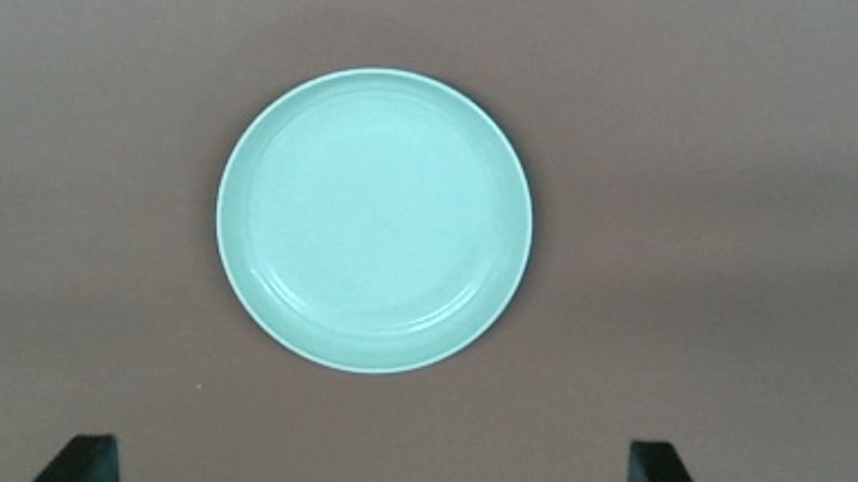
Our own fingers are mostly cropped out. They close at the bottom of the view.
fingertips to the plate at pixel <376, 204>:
40.0 cm
